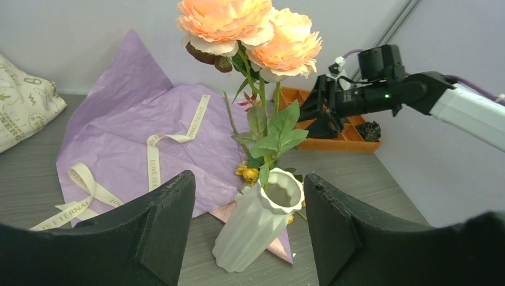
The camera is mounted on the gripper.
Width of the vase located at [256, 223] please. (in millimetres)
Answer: 74 mm.
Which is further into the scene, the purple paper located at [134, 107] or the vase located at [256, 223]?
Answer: The purple paper.
